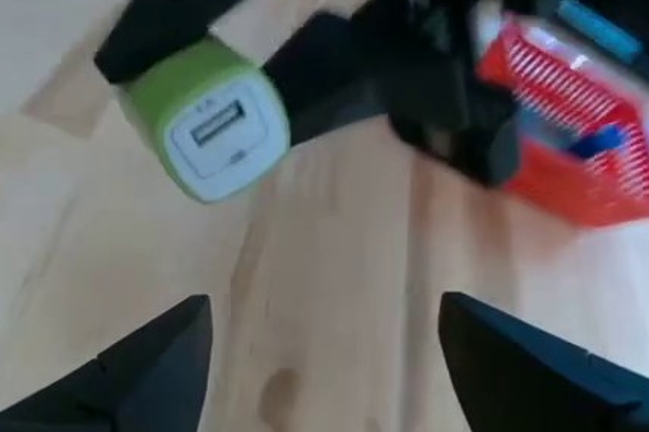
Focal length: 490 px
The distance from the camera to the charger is 10.1 cm.
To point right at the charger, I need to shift 2.8 cm left and 4.1 cm up.
